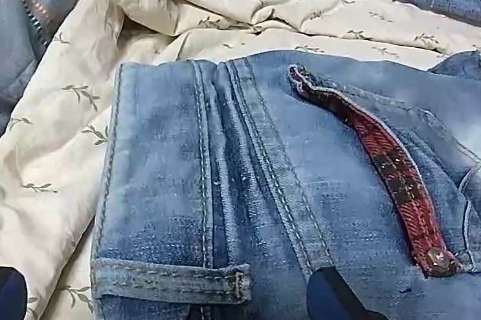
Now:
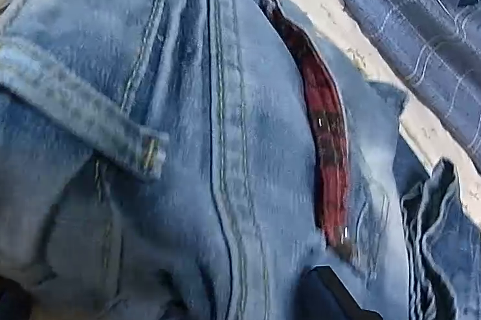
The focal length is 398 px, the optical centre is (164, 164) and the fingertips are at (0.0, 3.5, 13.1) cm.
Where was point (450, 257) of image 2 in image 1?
out of view
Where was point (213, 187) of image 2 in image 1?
[306, 279]
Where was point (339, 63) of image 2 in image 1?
[396, 78]
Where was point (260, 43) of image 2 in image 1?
[301, 131]
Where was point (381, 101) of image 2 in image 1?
[456, 79]
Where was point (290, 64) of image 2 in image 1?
[337, 128]
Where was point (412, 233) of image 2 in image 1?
out of view
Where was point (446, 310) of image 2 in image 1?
out of view
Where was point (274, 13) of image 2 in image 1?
[305, 90]
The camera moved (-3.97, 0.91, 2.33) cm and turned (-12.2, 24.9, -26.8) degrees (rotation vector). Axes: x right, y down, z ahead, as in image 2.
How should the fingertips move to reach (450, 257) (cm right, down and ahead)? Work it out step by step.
In image 1: out of view, so can't triangulate
Depth by eye ~ 25.0 cm
Right of the camera ~ 22.7 cm
Down from the camera ~ 7.4 cm
From the fingertips = (right, down, depth) - fingertips = (22.7, 7.4, 25.0) - (0.0, 3.5, 13.1) = (22.7, 3.9, 11.9) cm
Is that point where the fingertips would close? no
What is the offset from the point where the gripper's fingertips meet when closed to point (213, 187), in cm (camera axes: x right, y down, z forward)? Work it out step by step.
In image 1: (306, 279)
Lens distortion: large, but it has little effect on this depth
Without the rotation = (306, 279) rotated by (12.2, -24.9, 26.8) degrees = (88, 199)
Parallax in x = 88 - 213 = -125 px
Pixels from centre = 88 - 164 = -76 px
Depth = (focal length * move right - pixels from centre * move ahead) / parallax = (398 * (-3.97) - (-76) * 2.33) / (-125) = (-1580.06 - (-177.08)) / (-125) = -1402.98 / (-125) = 11.2 cm
Right of the camera = (x - centre x) * depth / focal length = (213 - 164) * 11.2 / 398 = 1.4 cm
Down from the camera = (y - centre y) * depth / focal length = (187 - 164) * 11.2 / 398 = 0.6 cm
From the fingertips = (right, down, depth) - fingertips = (1.4, 0.6, 11.2) - (0.0, 3.5, 13.1) = (1.4, -2.9, -1.9) cm
Is that point where the fingertips would close? no
